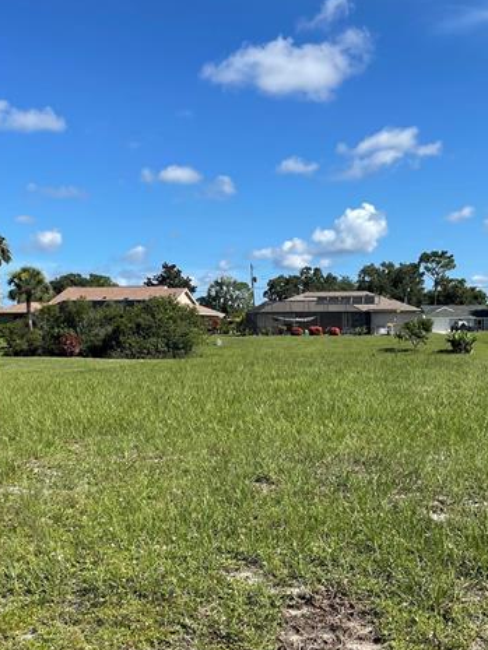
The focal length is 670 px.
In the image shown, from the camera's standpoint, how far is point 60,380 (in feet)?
52.1

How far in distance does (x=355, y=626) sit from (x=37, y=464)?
4476 millimetres

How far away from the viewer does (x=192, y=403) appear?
10.6m

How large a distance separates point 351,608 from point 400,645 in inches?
17.4

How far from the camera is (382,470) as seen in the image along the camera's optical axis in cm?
598

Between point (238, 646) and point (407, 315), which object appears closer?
point (238, 646)

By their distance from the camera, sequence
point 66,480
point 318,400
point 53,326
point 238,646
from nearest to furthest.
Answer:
point 238,646 → point 66,480 → point 318,400 → point 53,326

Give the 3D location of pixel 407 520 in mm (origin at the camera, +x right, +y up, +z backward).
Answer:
(1123, -1347, -4481)

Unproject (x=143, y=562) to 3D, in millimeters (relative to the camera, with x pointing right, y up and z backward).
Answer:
(-595, -1412, -3920)

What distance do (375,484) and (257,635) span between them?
8.52 ft

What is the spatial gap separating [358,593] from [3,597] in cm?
193

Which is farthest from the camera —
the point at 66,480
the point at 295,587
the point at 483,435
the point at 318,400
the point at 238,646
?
the point at 318,400

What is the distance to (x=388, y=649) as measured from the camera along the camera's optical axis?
9.57 feet

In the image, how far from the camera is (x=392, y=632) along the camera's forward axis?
3043mm

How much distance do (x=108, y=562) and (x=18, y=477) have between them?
2.63 meters

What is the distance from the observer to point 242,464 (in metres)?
6.35

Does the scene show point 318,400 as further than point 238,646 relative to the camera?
Yes

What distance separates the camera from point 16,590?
3691mm

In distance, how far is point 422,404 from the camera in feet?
32.3

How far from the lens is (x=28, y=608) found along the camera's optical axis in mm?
3464

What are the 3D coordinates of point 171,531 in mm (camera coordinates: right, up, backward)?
(-486, -1392, -4444)

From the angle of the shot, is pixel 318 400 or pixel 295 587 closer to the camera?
pixel 295 587

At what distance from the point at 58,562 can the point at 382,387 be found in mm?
9276
